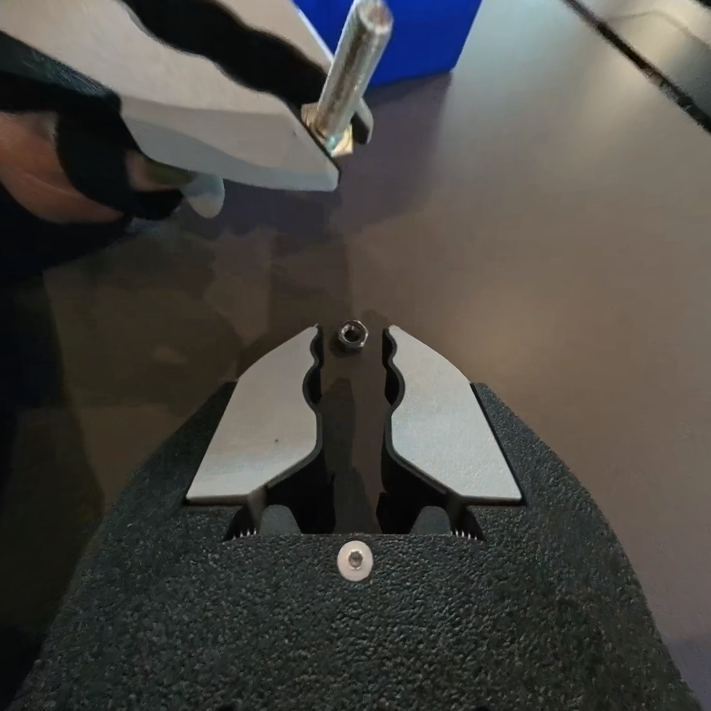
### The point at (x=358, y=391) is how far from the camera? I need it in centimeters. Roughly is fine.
Roughly 16 cm.

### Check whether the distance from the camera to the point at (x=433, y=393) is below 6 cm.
No.

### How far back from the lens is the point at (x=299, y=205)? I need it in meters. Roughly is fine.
Roughly 0.21 m.

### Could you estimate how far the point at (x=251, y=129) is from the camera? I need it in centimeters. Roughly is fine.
Roughly 8 cm.

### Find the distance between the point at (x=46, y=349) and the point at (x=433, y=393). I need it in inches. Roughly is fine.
Roughly 8 in.

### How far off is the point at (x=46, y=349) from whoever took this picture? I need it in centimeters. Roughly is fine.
Roughly 16 cm.

